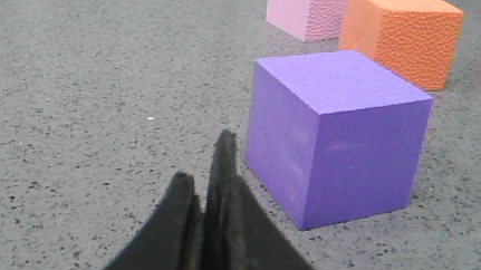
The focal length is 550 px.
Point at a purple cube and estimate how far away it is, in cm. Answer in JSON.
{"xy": [338, 125], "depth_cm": 22.7}
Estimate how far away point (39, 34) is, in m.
0.45
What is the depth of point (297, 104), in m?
0.24
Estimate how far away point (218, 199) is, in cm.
11.2
